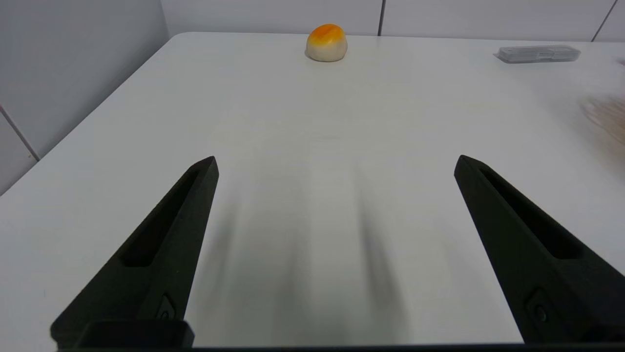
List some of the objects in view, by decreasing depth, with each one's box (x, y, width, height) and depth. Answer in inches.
clear plastic box: [494, 45, 87, 19], 19.6 in
orange and white bun: [306, 24, 42, 38], 18.1 in

